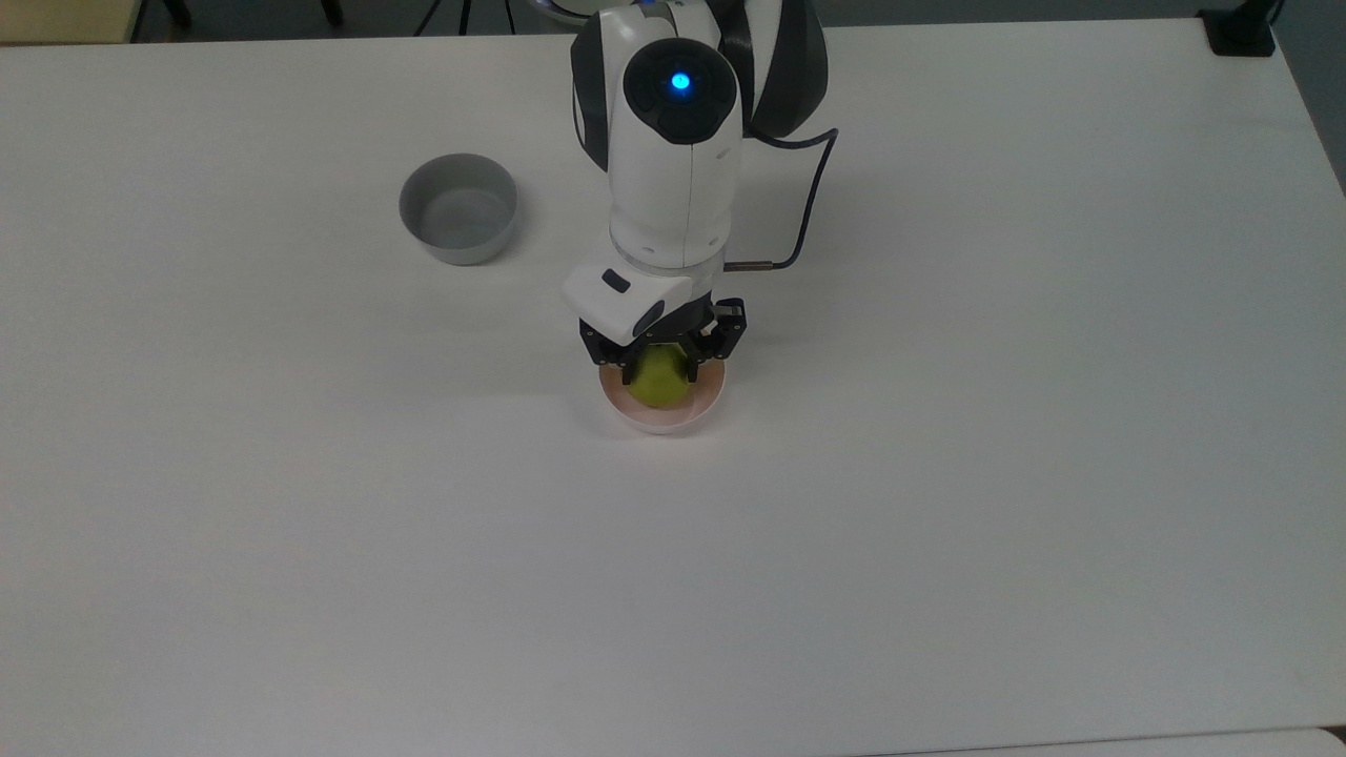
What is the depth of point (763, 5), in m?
0.635
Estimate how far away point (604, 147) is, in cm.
62.7
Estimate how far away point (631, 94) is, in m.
0.554
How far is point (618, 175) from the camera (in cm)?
59.4
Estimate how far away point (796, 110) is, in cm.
65.3
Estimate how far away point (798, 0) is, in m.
0.637
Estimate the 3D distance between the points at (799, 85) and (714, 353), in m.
0.259
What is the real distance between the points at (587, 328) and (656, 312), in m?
0.120
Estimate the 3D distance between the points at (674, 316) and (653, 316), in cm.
5.1
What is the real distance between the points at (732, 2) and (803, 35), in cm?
5.4
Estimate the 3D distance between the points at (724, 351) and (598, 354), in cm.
10.9
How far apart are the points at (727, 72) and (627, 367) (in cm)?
32.7
